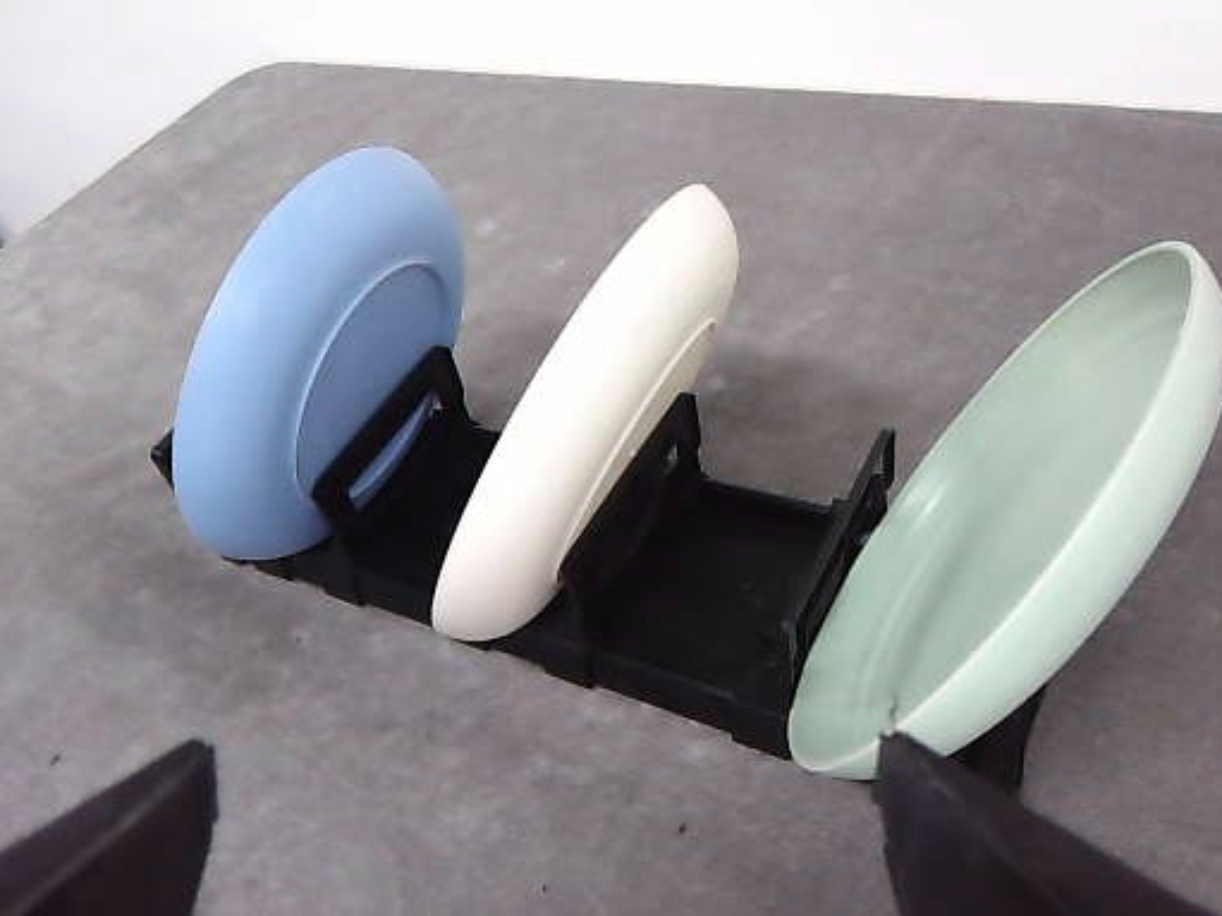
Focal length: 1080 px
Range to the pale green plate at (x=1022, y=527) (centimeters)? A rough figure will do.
38 centimeters
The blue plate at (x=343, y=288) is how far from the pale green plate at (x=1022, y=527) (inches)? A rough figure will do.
11 inches
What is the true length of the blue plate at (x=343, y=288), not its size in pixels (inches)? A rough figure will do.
7 inches
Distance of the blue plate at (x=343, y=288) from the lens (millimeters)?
434 millimeters
